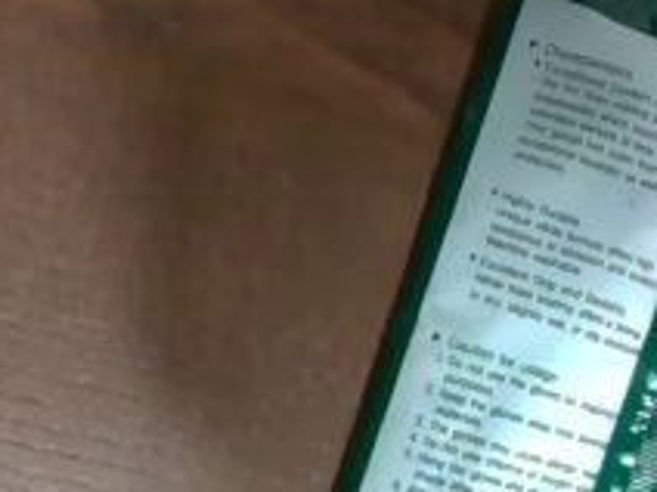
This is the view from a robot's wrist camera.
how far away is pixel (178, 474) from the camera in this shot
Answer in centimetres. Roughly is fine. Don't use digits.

Twenty-two centimetres

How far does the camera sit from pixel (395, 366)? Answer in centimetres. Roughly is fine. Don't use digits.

Twenty-one centimetres

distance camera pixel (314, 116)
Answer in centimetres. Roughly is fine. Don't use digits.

Twenty-two centimetres

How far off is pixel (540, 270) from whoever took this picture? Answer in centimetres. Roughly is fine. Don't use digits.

Twenty-two centimetres

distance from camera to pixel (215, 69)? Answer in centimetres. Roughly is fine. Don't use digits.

Twenty-two centimetres

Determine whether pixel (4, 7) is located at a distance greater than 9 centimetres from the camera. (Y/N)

Y

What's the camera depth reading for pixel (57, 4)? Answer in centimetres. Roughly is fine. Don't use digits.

Twenty-two centimetres

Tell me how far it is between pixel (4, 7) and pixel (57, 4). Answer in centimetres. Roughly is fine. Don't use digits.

One centimetre

